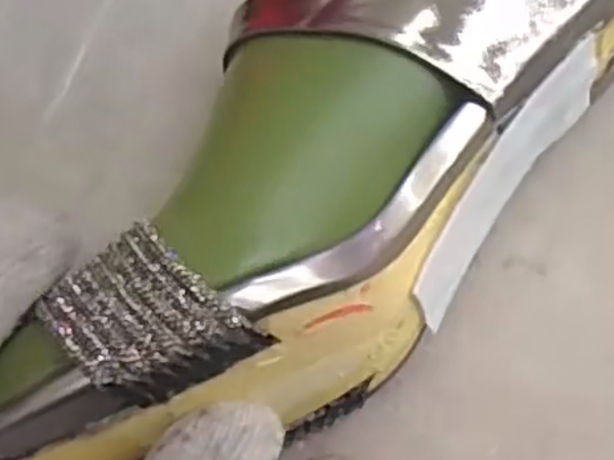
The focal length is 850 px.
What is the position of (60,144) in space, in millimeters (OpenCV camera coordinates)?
(-78, -27, 277)

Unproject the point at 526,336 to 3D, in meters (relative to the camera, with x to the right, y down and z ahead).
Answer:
(0.068, 0.033, 0.255)

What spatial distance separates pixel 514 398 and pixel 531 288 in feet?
0.112

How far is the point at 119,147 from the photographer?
27.8 cm

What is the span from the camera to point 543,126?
0.234m

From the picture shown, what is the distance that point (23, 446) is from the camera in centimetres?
18.3

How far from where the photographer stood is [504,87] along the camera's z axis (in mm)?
214

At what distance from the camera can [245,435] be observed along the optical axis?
0.611ft

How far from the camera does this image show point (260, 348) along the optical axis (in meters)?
0.187

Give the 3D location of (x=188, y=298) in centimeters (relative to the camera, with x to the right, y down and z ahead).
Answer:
(-2.4, 1.5, 17.6)

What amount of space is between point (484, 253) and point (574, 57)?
2.61 inches

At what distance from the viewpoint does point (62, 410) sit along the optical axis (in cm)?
17.9

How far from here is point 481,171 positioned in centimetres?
22.0

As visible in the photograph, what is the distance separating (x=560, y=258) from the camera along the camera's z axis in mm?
259
